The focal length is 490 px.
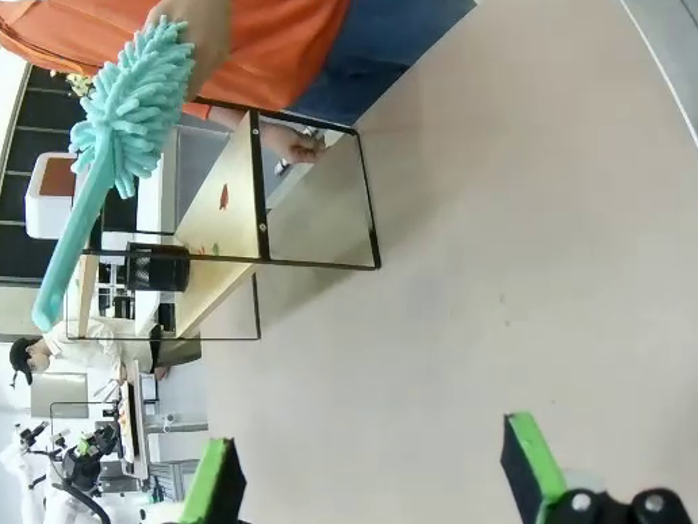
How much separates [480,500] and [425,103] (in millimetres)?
476

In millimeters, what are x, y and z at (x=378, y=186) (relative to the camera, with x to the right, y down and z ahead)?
(42, -110, 705)

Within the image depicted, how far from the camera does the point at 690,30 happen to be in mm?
875

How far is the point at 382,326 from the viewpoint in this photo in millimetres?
675

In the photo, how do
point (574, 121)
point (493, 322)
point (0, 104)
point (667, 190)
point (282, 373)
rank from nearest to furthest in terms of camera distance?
point (667, 190), point (574, 121), point (493, 322), point (282, 373), point (0, 104)

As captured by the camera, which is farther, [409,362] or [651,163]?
[409,362]

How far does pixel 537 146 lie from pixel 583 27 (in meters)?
0.124

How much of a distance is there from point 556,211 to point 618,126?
0.096 m

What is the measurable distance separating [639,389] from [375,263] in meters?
0.424

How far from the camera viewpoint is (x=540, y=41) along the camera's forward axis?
427 millimetres

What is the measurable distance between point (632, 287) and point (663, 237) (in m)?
0.046

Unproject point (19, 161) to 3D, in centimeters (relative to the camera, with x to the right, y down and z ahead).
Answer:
(-350.8, -112.6, 439.1)

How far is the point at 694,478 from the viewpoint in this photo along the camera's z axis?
0.260m

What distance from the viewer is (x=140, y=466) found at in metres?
2.457

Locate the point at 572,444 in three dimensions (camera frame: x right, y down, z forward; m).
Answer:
(0.190, 0.152, 0.367)

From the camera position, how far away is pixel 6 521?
3.828m

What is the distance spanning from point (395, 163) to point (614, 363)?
413mm

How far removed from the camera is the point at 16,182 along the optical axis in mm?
4406

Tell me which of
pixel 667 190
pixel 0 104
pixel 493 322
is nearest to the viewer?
pixel 667 190

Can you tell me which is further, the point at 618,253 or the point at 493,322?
the point at 493,322

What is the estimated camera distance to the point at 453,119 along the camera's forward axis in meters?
0.552

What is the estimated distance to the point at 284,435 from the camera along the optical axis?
938 millimetres

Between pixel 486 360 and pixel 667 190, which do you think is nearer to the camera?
pixel 667 190
